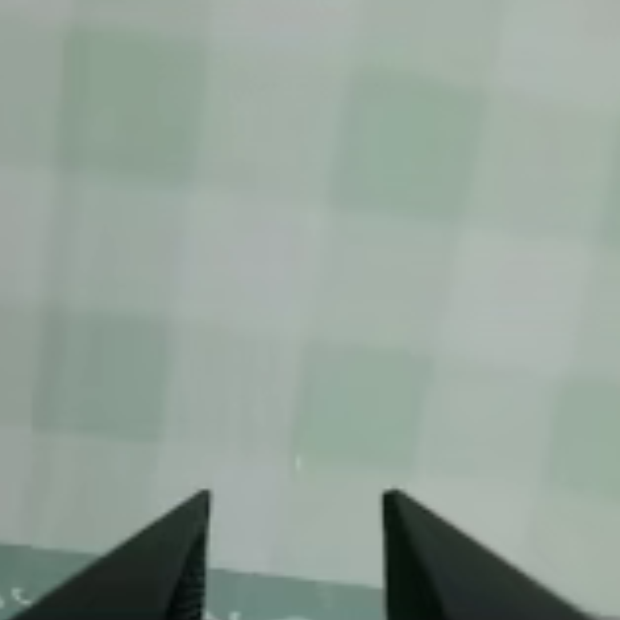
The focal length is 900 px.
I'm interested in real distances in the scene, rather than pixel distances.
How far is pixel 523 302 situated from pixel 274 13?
11.7 cm

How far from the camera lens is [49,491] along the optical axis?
0.964ft

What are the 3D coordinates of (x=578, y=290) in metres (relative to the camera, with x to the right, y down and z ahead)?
(0.085, -0.006, 0.291)

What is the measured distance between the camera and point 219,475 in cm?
29.7

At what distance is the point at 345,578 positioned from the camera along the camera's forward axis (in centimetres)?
30.8

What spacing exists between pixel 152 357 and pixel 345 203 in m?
0.078

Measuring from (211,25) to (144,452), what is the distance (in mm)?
134

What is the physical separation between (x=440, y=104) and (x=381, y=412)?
0.324ft

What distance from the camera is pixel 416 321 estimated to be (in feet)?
0.950

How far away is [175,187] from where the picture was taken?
0.899 feet

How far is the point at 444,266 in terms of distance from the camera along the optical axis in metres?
0.286

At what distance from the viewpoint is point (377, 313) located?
0.288 meters

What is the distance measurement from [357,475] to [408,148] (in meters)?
0.108

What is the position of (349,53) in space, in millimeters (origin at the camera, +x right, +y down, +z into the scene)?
(11, -75, 268)

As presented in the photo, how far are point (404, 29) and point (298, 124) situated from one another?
0.134ft

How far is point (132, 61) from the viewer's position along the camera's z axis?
264 millimetres

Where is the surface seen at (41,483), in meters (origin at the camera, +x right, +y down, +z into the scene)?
(-0.088, 0.057, 0.293)

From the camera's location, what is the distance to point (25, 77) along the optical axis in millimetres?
263
